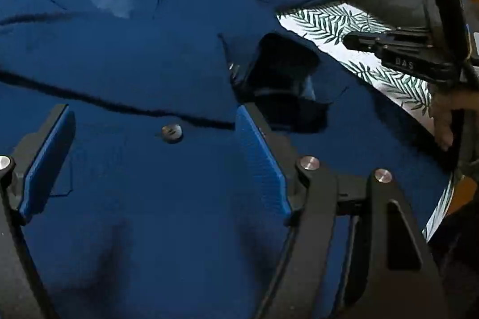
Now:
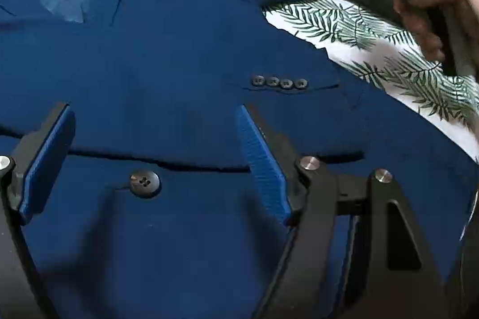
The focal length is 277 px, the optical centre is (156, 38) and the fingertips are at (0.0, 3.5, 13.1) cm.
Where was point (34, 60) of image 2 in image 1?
[89, 46]
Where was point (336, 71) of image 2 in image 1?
[335, 70]
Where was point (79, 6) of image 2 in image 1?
[125, 5]
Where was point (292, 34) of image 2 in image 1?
[301, 35]
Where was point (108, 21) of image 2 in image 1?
[150, 17]
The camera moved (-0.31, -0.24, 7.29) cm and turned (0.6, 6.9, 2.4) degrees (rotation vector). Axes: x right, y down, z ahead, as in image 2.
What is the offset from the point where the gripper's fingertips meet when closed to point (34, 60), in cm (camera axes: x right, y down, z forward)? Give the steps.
Same point in image 1: (89, 46)
Lens distortion: too large to triangulate
Depth: about 24.8 cm
Right of the camera: about -11.7 cm
Down from the camera: about 2.0 cm
From the fingertips = (right, down, depth) - fingertips = (-11.7, 2.0, 24.8) - (0.0, 3.5, 13.1) = (-11.7, -1.5, 11.7) cm
Would closing now pinch that exact spot? no
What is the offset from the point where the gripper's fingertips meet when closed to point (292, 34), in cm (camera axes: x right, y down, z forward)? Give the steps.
Same point in image 1: (301, 35)
Lens distortion: too large to triangulate
Depth: about 31.8 cm
Right of the camera: about 17.2 cm
Down from the camera: about -0.6 cm
From the fingertips = (right, down, depth) - fingertips = (17.2, -0.6, 31.8) - (0.0, 3.5, 13.1) = (17.2, -4.1, 18.7) cm
Would closing now pinch that exact spot? no
